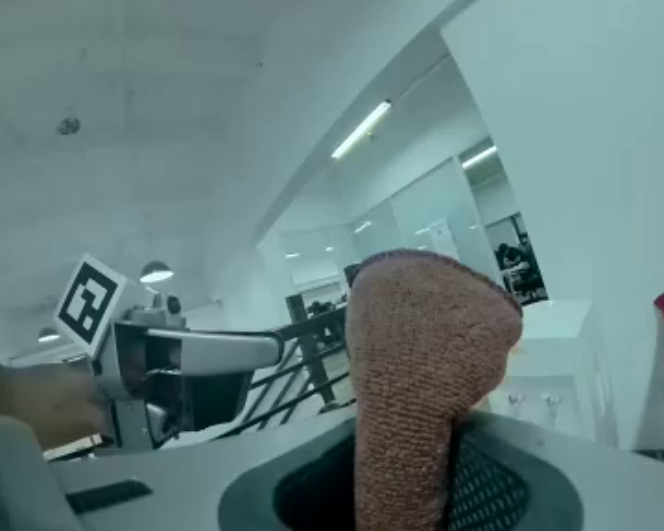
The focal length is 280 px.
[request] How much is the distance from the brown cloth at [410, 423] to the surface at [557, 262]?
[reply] 104.8 centimetres
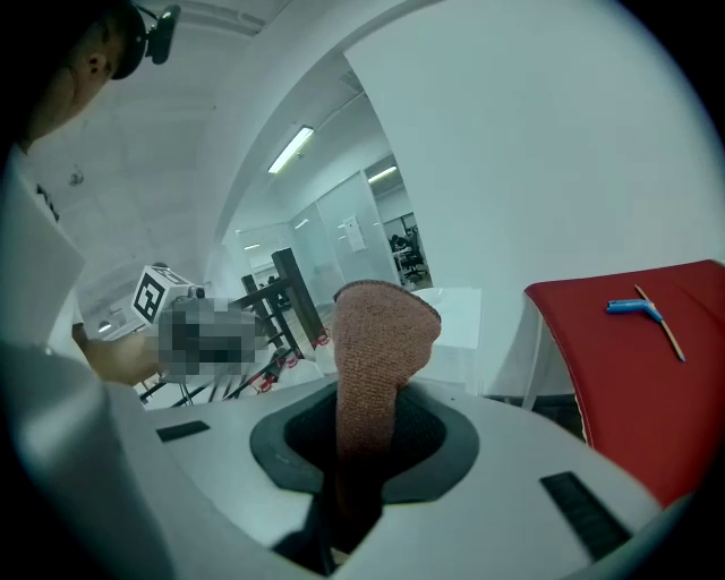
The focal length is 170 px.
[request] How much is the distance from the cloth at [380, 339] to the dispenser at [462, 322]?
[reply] 33.0 centimetres
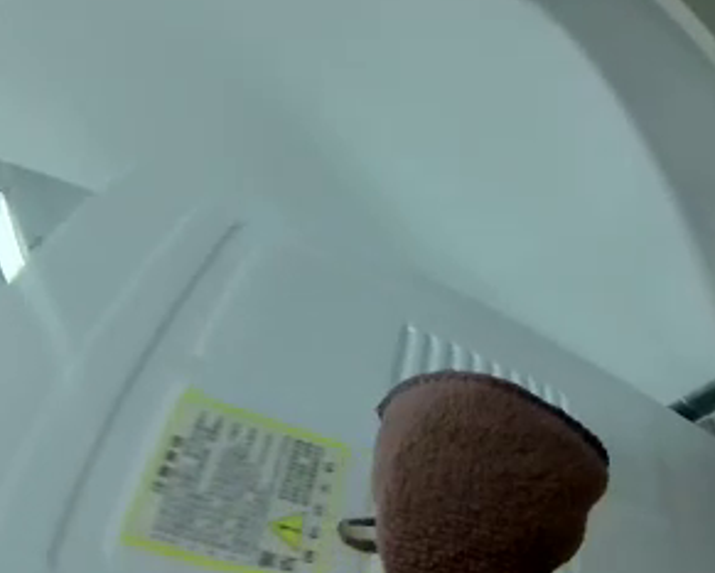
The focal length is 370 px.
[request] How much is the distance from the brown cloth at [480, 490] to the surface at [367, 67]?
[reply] 34.8 centimetres
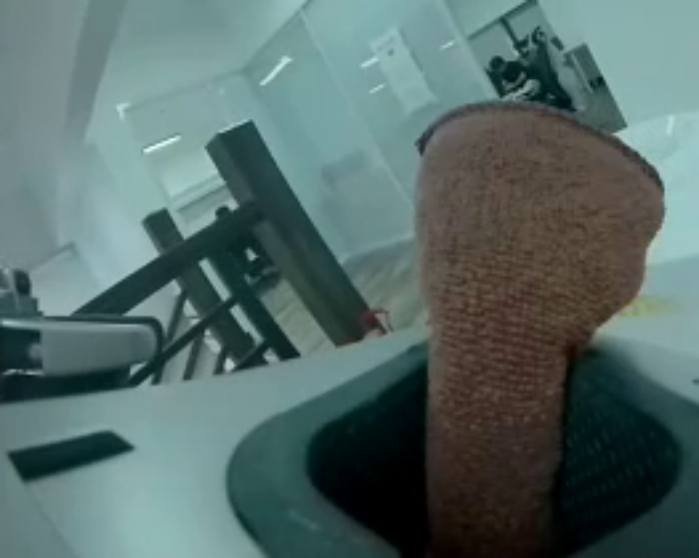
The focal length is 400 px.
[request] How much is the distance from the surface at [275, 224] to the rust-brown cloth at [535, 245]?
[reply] 146.0 centimetres
